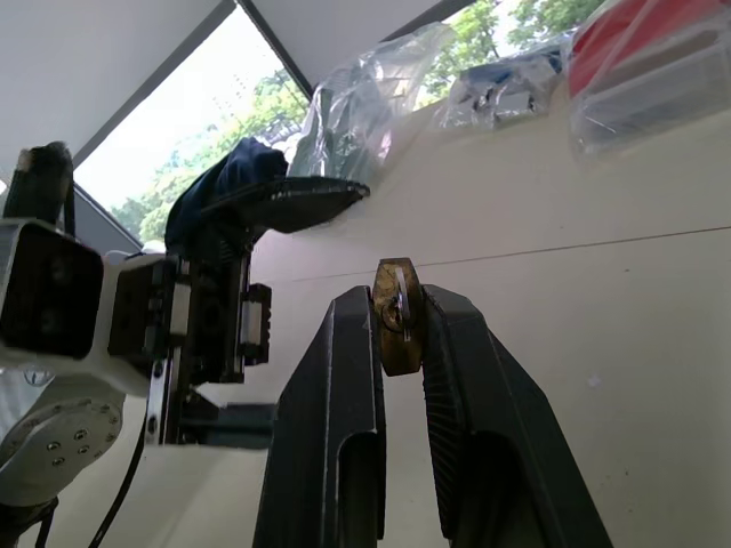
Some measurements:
Find the depth of the spot at pixel (x=562, y=134). No need to be exact. Answer: 0.37 metres
Where along the depth axis is the spot at pixel (x=271, y=480), counting from the camera? No need to be exact. Answer: 0.06 metres
Tell me the distance from the camera to the spot at pixel (x=170, y=420). No need to be exact. Answer: 0.15 metres
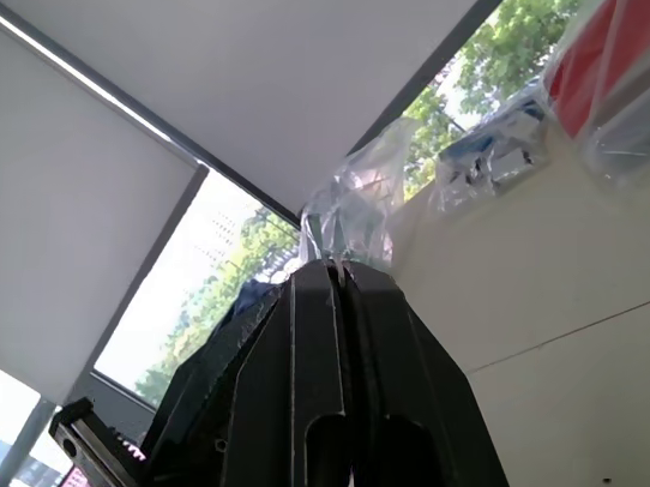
Find the depth of the spot at pixel (x=378, y=247). No need to be exact. Answer: 0.61 metres
Where along the depth axis is the spot at pixel (x=280, y=170), counting from the camera? No need to be exact. Answer: 1.02 metres
Tell me the distance from the camera to the spot at pixel (x=416, y=341). No need to be exact. Answer: 0.07 metres
